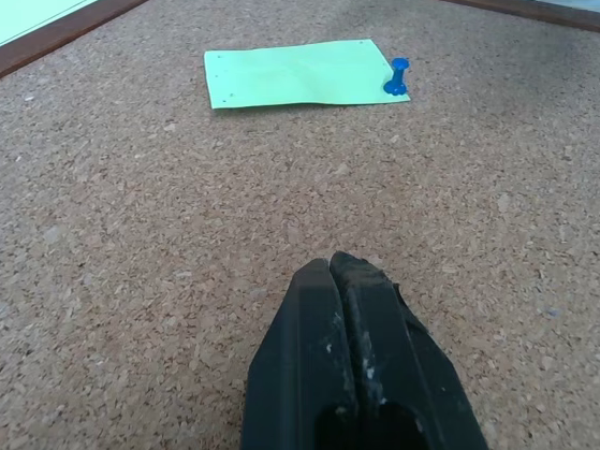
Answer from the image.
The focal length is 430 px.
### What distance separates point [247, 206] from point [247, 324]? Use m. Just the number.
0.037

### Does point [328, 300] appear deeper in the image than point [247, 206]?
No.

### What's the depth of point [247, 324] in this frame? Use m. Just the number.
0.097

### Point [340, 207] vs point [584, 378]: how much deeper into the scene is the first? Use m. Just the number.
0.031

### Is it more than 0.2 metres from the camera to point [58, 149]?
No.

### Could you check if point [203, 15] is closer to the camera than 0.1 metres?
No.

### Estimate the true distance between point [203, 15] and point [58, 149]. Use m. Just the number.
0.107

